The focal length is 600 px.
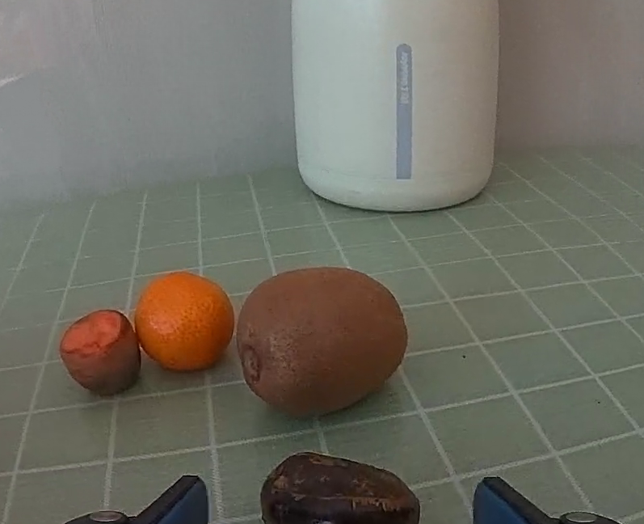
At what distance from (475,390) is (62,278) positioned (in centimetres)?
22.6

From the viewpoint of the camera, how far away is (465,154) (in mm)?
355

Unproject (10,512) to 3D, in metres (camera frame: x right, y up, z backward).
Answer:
(-0.105, -0.080, -0.169)

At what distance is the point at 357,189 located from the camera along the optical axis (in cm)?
35.9

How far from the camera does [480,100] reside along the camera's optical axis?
1.147 ft

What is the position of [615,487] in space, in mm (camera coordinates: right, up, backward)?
(95, -70, -167)

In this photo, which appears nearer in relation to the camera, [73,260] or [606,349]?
[606,349]

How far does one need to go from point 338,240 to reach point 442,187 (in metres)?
0.073

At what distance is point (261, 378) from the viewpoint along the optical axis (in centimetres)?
19.1

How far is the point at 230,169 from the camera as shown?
1.513ft

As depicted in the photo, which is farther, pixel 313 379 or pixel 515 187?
pixel 515 187

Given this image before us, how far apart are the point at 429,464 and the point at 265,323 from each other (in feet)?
0.230

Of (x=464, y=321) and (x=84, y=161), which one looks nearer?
(x=464, y=321)

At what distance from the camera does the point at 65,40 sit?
395 mm

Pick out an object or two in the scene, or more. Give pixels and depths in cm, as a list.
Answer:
- cream thermos jug (393,2): 31.1 cm
- brown kiwi (322,339): 19.0 cm
- reddish bitten fruit (98,350): 21.0 cm

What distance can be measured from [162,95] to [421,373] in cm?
30.5

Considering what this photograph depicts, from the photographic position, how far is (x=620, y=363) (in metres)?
0.225

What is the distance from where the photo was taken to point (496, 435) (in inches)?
7.64
